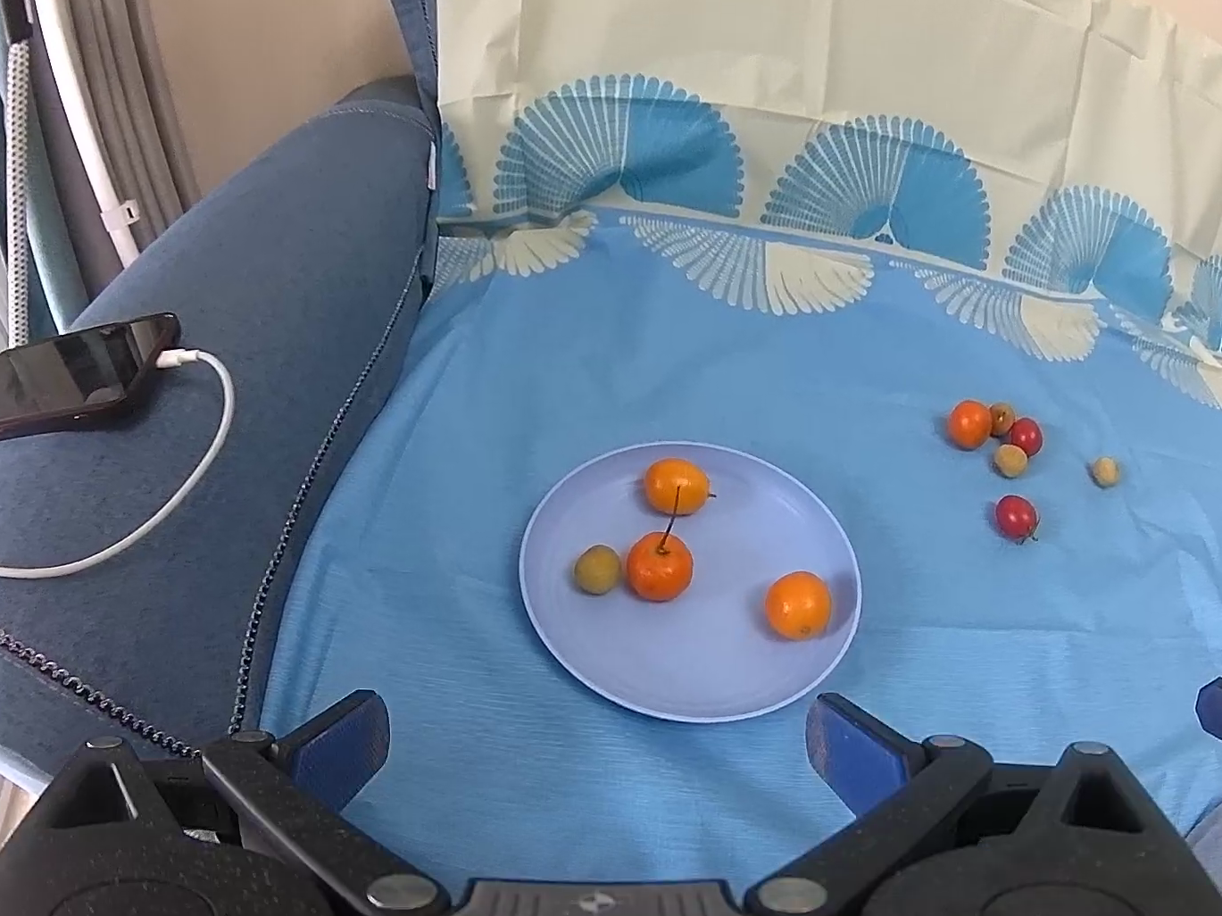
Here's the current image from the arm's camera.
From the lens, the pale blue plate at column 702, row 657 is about 344 mm away.
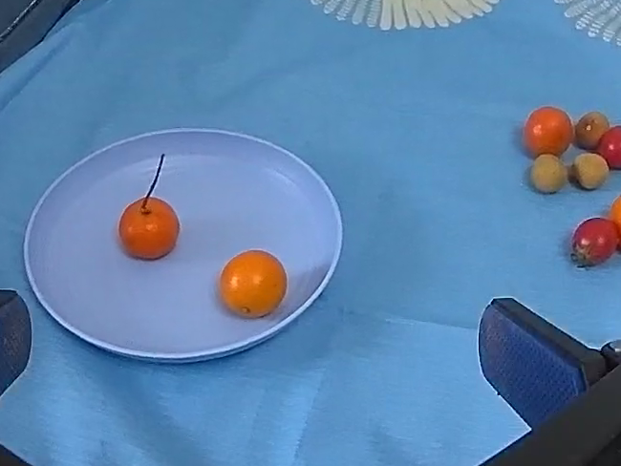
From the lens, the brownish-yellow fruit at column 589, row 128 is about 482 mm away.
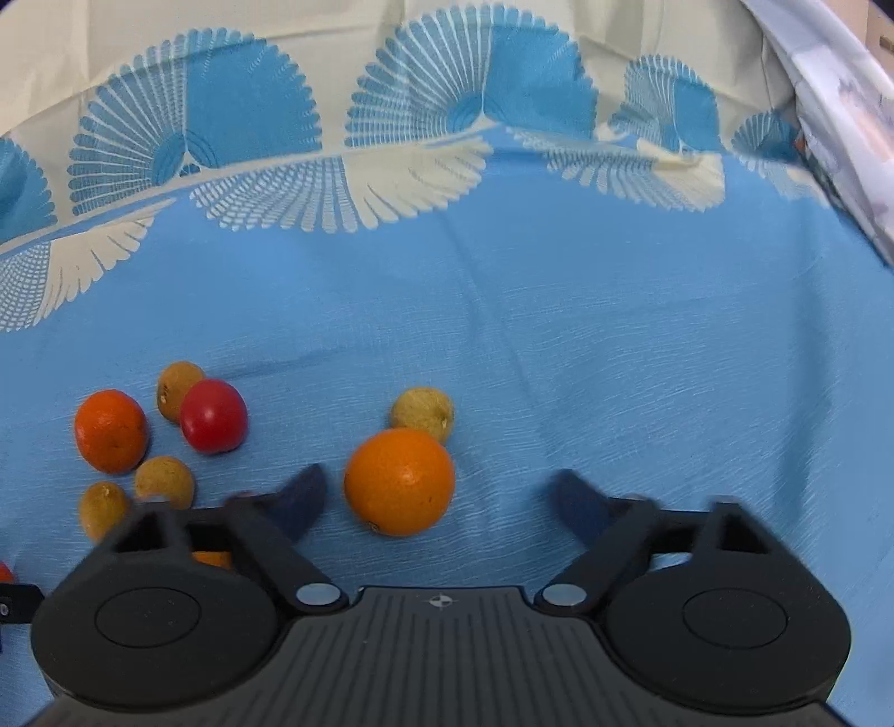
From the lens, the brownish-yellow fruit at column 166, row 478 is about 127 mm away.
